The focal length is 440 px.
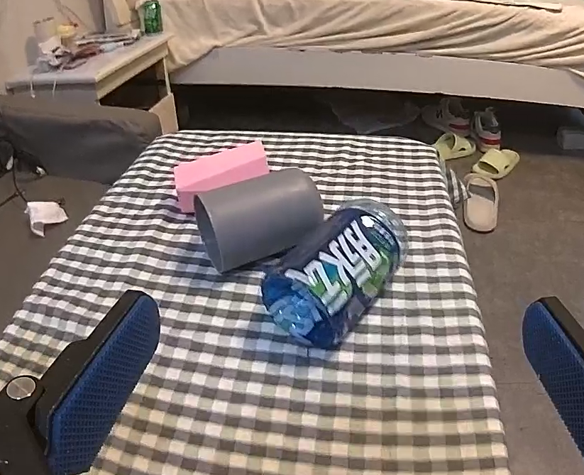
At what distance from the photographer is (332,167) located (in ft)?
1.73

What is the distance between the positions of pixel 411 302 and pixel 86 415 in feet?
0.99

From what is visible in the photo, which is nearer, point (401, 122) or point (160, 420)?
point (160, 420)

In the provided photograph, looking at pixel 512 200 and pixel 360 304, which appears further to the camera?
pixel 512 200

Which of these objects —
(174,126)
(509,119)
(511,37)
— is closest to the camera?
(511,37)

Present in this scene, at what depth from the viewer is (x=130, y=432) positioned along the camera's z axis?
263 mm

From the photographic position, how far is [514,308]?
970 mm

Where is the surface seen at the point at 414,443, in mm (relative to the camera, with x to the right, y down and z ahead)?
(73, 134, 250)

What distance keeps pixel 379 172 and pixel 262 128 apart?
1.35m

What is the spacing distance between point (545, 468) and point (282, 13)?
4.960 ft

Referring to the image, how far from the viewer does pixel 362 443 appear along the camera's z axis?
0.25 meters

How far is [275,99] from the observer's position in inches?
75.25

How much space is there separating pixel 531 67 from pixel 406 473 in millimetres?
1459

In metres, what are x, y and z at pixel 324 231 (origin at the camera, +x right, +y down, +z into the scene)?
(0.024, -0.004, 0.319)

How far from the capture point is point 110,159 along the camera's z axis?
88.7 cm

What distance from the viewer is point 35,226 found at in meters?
0.75

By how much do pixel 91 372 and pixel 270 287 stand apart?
0.23 m

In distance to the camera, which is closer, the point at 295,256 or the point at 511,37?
the point at 295,256

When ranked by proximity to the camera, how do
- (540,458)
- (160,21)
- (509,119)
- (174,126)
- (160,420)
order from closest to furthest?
(160,420) < (540,458) < (160,21) < (174,126) < (509,119)

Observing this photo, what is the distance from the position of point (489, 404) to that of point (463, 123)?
1.55 m

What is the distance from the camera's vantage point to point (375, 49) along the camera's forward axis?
1.36 meters

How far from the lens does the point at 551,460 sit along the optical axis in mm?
649

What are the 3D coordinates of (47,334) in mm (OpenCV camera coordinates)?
(-208, 89, 326)
